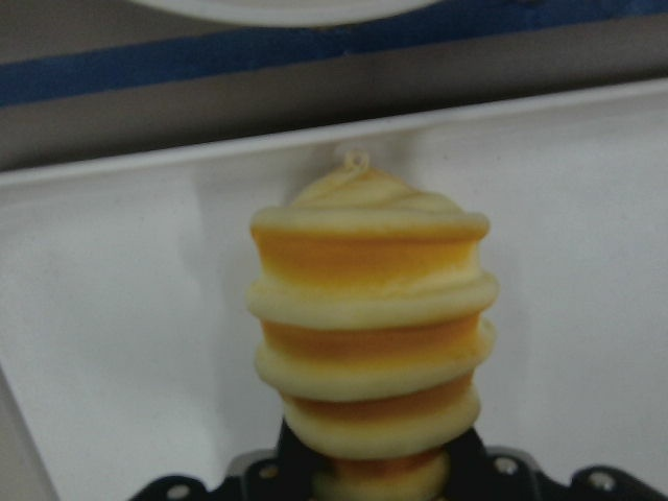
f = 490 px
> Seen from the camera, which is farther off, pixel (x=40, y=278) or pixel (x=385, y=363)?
pixel (x=40, y=278)
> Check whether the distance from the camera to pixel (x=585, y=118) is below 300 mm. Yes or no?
Yes
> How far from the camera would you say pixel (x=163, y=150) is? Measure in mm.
127
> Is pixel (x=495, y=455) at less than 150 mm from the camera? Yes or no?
Yes
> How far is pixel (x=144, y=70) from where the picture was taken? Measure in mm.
122
